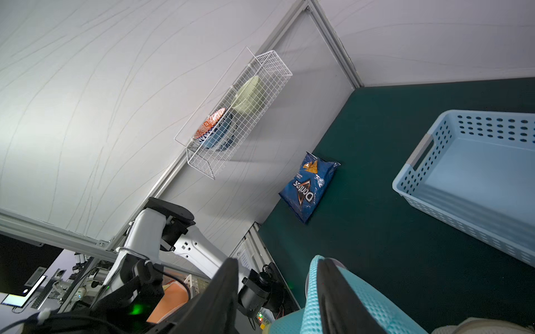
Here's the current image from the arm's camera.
If you guide a person sharing the camera's view toward the light blue perforated plastic basket @ 471,183 by clock directions, with 12 straight ahead, is it closer to 9 o'clock or 3 o'clock?
A. 9 o'clock B. 3 o'clock
B
Which side of the image has the light blue perforated plastic basket @ 471,183 in it, left or right?
A. right B. left
A
